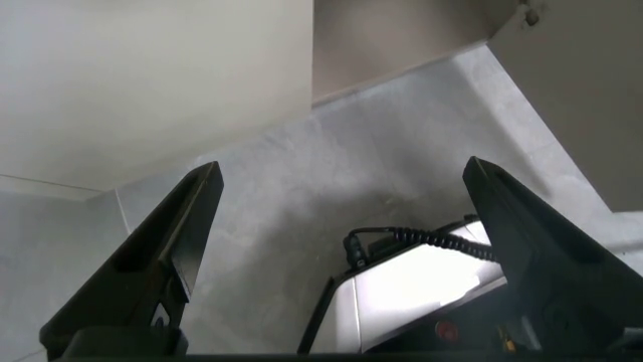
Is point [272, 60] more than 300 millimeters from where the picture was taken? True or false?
true
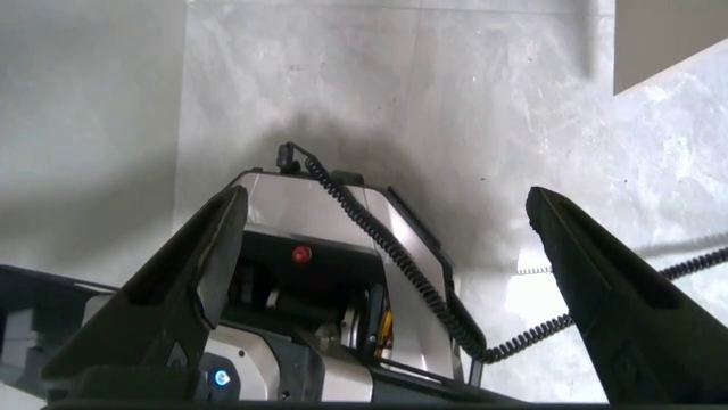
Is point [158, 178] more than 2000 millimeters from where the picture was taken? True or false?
false
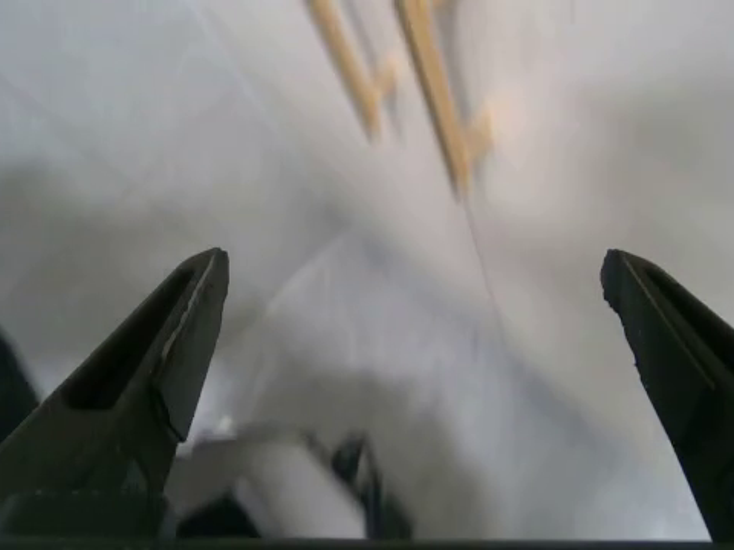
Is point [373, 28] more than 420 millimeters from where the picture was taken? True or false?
false
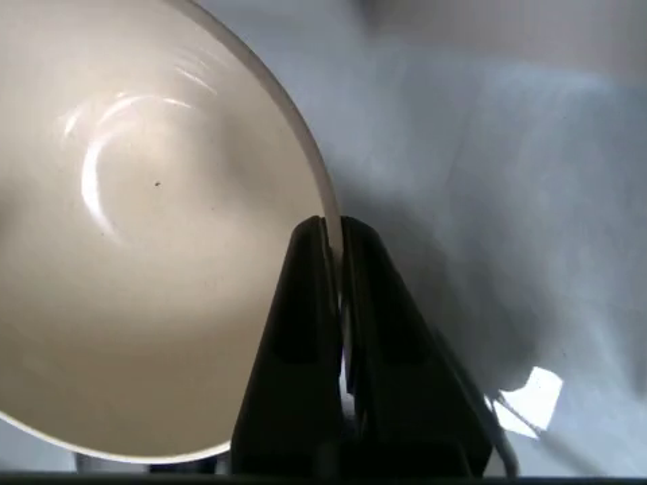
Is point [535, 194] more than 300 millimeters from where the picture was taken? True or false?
true
